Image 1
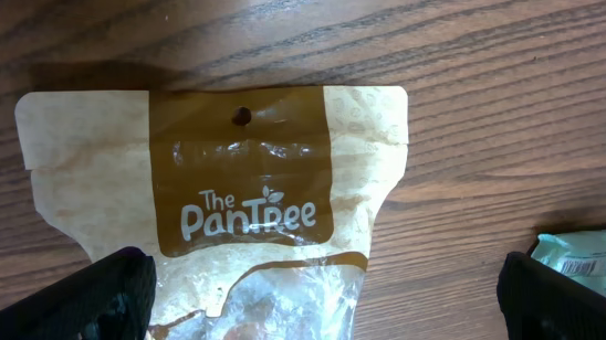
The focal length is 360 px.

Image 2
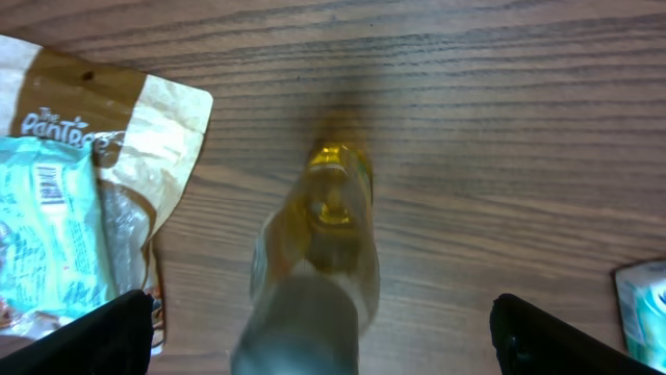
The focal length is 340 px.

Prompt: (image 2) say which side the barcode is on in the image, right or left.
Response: left

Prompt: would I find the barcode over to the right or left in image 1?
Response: right

